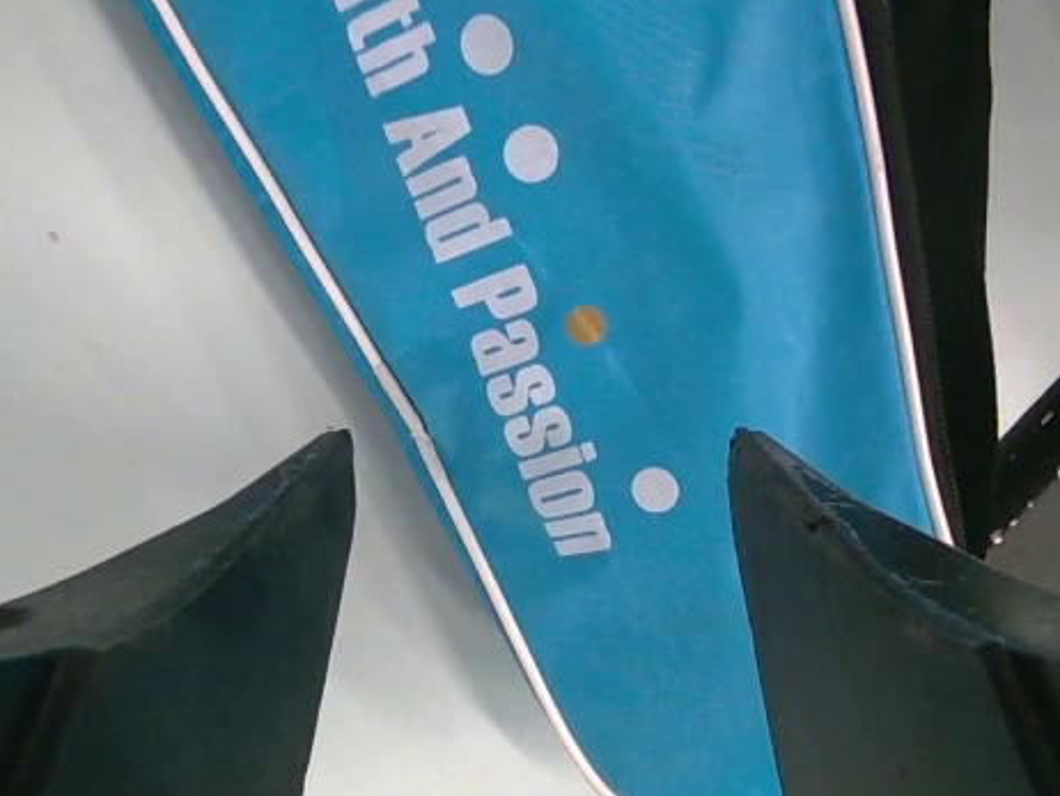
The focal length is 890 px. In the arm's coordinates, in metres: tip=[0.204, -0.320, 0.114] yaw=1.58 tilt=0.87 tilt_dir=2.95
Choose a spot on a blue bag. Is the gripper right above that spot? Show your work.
Blue bag: at (517, 49)
Going straight down, the gripper lands at: (487, 405)
Gap right in the picture ≈ 0.005 m
Gap up in the picture ≈ 0.077 m
Picture right, in the arm's axes = (cos(yaw), sin(yaw)) = (cos(1.58), sin(1.58)) = (-0.009, 1.000)
Picture up, in the arm's axes = (-sin(yaw), cos(yaw)) = (-1.000, -0.009)
Move = gap right × picture right + gap up × picture up = 0.005 × (-0.009, 1.000) + 0.077 × (-1.000, -0.009) = (-0.077, 0.004) m
Target = tip + move = (0.204, -0.320) + (-0.077, 0.004) = (0.127, -0.316) m
Distance to move = √((-0.077)² + 0.004²) = 0.077 m
Lined up (within 0.02 m)? 0.077 ≥ 0.02, so no
